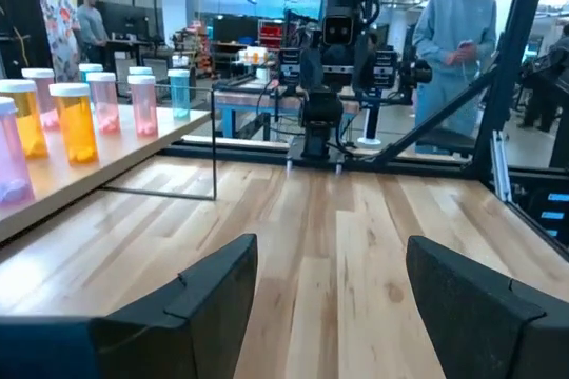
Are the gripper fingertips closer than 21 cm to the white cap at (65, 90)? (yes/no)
no

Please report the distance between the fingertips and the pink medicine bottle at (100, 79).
approximately 36.0 cm

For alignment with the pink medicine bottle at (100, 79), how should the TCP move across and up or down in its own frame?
22.8 cm left, 4.6 cm up

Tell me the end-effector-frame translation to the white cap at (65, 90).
19.8 cm left, 4.1 cm up, 17.5 cm forward

